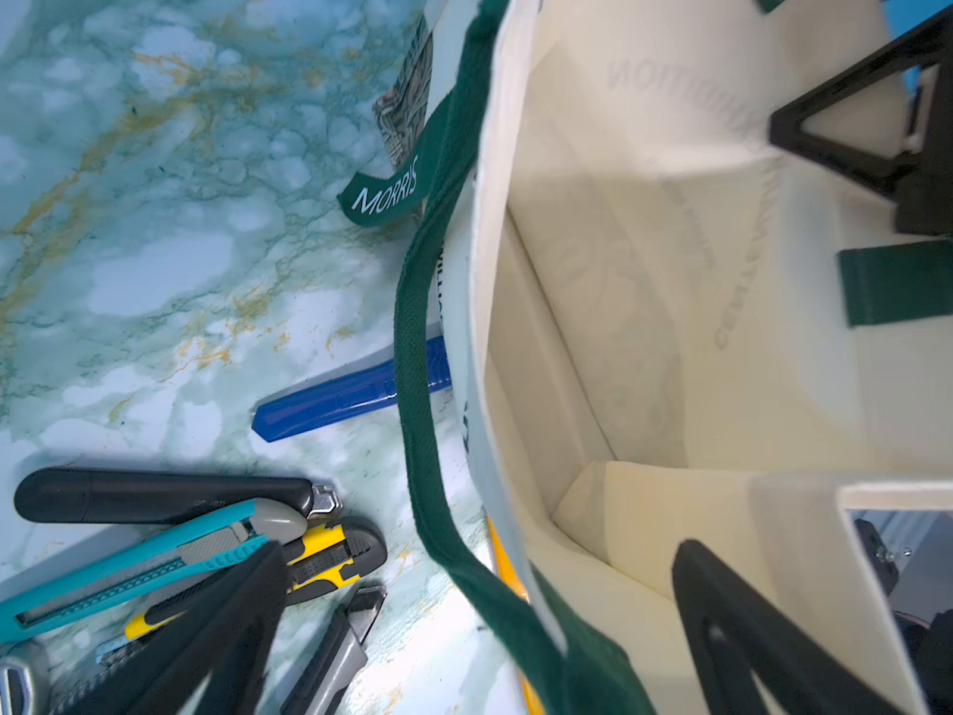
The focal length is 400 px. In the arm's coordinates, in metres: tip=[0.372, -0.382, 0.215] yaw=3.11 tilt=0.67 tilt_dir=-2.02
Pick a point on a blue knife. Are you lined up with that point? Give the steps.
Blue knife: at (328, 397)
Where the gripper would land if lowered straight down: (387, 451)
Gap right in the image ≈ -0.040 m
Gap up in the image ≈ 0.036 m
Image right, in the arm's axes = (cos(yaw), sin(yaw)) = (cos(3.11), sin(3.11)) = (-1.000, 0.032)
Image up, in the arm's axes = (-sin(yaw), cos(yaw)) = (-0.032, -1.000)
Move = gap right · image right + gap up · image up = -0.040 · (-1.000, 0.032) + 0.036 · (-0.032, -1.000) = (0.039, -0.037) m
Target = tip + move = (0.372, -0.382) + (0.039, -0.037) = (0.411, -0.419) m
Length of the move = √(0.039² + (-0.037)²) = 0.054 m
Lined up (within 0.02 m)? 0.054 ≥ 0.02, so no
